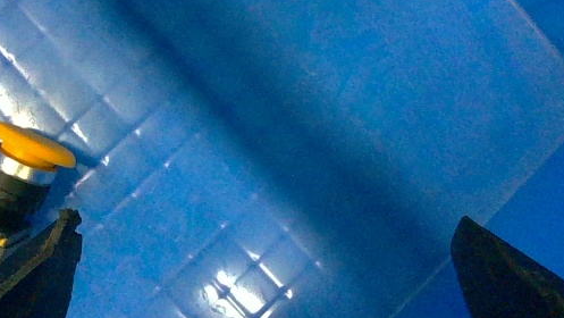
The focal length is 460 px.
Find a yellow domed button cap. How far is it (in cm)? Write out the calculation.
Position in the image: (22, 143)
Edges: (23, 162), (38, 133)
Size in the image = √((38 − 23)² + (162 − 133)²) = 33 px
Physical size ≈ 1.4 cm
Distance from the camera = focal length × physical size / size in the image = 460 × 1.4 / 33 = 19.5 cm
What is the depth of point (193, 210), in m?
0.222
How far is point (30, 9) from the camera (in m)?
0.218
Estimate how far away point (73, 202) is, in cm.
21.8
